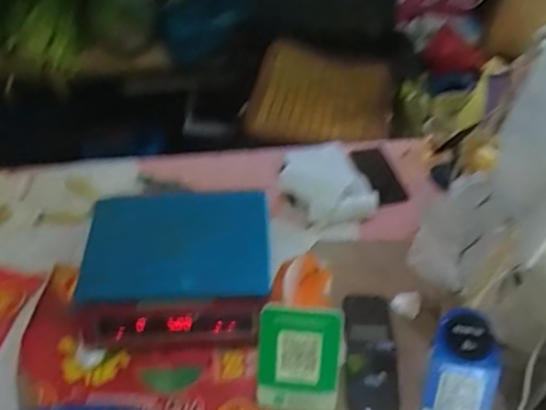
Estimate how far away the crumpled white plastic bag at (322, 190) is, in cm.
111.5
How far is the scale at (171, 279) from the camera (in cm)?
93.7
